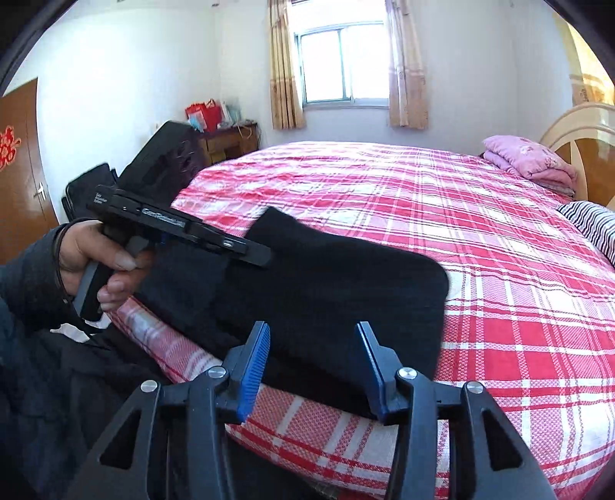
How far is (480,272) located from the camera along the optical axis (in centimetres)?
22.0

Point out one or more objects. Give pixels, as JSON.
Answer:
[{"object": "pants", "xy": [346, 280]}, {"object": "striped pillow", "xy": [592, 227]}, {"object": "pink folded blanket", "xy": [530, 162]}]

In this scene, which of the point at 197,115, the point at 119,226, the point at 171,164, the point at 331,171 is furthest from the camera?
the point at 197,115

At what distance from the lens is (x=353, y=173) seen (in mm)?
662

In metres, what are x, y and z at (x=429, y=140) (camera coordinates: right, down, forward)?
(1.115, -1.159, 1.786)

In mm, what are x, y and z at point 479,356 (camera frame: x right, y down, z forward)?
(129, 70, 135)

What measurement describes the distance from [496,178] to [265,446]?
103.0cm

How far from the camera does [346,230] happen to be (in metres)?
0.368

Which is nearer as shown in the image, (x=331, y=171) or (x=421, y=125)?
(x=331, y=171)

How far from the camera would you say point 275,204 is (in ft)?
1.637

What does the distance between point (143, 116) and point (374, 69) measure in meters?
2.363

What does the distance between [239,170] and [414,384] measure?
0.930m

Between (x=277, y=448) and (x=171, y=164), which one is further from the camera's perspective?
(x=171, y=164)

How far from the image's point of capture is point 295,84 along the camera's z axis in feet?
6.345

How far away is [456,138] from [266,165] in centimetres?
187.7

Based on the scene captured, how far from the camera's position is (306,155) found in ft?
3.219

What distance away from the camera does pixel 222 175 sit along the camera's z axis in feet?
2.633

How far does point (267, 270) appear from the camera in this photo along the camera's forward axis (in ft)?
0.682
